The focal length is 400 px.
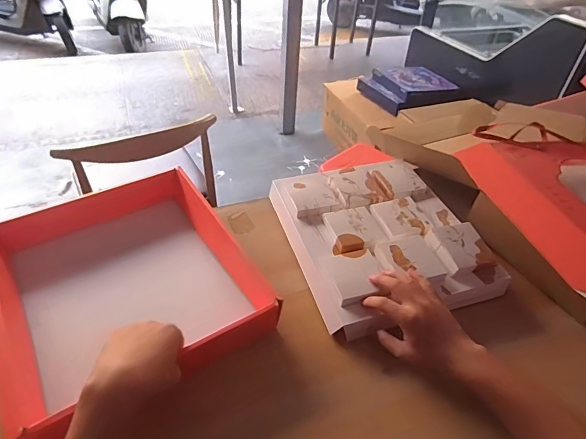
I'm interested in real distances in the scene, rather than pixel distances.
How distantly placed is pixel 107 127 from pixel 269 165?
111.9 cm

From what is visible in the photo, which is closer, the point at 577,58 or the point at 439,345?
the point at 439,345

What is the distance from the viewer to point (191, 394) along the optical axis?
1.663 ft

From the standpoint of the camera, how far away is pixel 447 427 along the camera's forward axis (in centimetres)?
50.6

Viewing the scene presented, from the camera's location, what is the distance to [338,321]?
1.934 ft

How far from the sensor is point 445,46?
7.425 feet

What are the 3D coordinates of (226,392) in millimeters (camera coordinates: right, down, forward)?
(-89, 230, 528)

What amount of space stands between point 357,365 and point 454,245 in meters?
0.262

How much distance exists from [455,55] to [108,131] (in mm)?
2115

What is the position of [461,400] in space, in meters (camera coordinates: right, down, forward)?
(0.215, 0.231, 0.509)

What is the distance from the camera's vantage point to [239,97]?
2.786 meters

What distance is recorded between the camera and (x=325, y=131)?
2404 millimetres

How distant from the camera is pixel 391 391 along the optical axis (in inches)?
21.17

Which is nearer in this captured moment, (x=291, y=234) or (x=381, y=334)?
(x=381, y=334)

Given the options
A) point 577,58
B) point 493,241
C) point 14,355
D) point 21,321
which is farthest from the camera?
point 577,58

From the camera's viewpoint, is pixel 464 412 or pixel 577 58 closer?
pixel 464 412

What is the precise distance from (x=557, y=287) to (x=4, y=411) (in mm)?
772

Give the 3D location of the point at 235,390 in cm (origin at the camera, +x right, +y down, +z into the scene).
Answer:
(-7.7, 23.0, 53.3)

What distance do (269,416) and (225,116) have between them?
2.468m

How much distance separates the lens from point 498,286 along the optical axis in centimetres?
63.5

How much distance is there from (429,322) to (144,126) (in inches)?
95.37

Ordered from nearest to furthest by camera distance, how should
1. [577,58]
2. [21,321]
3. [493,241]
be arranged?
[21,321] < [493,241] < [577,58]

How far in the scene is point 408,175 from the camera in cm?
82.0
